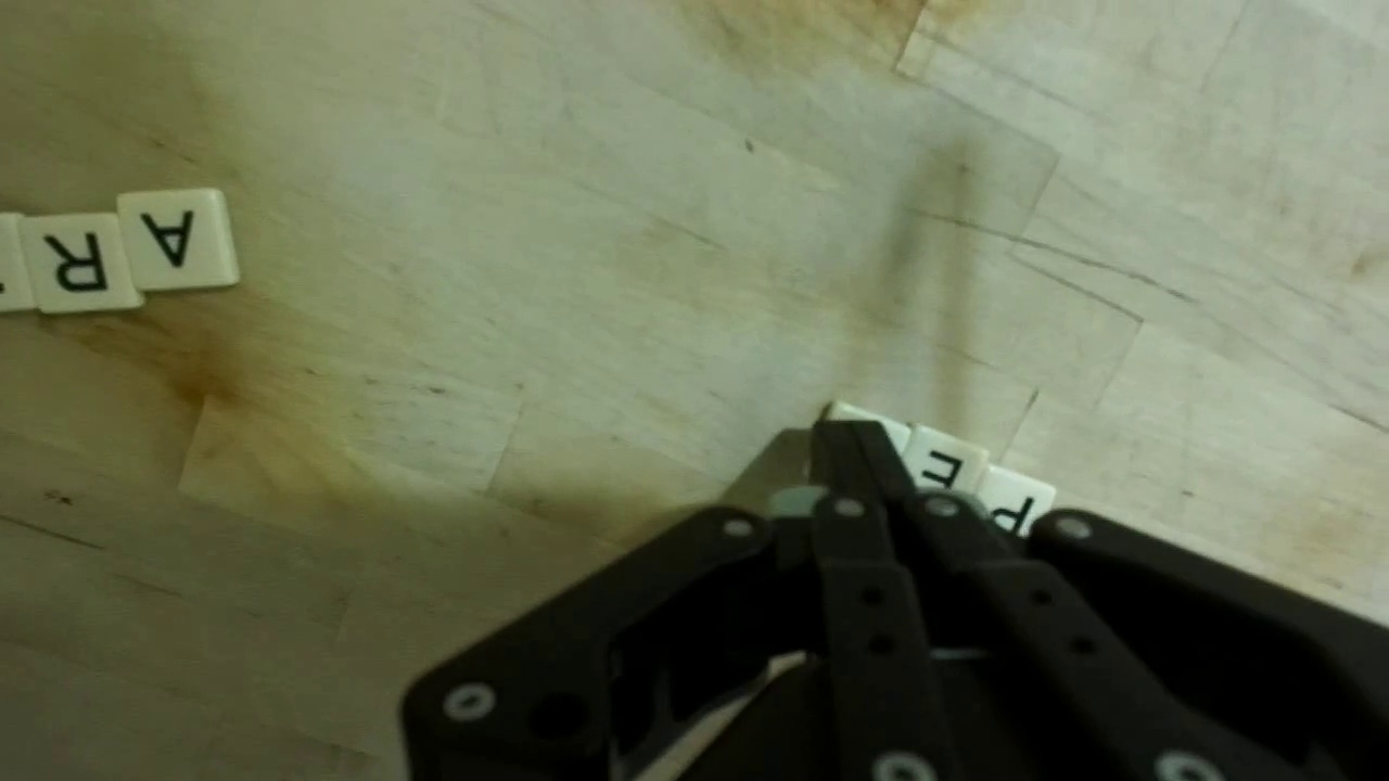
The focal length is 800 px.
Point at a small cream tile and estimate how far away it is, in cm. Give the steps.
Pixel: (16, 294)
Opposite edges: (18, 215), (18, 310)
Size in pixels = 310 - 215 = 95 px
Real size ≈ 1.8 cm
Distance from the camera = focal length * real size / size in pixels = 800 * 1.8 / 95 = 15.2 cm
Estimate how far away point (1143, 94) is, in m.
0.167
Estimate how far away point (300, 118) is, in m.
0.156
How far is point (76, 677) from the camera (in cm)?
17.8
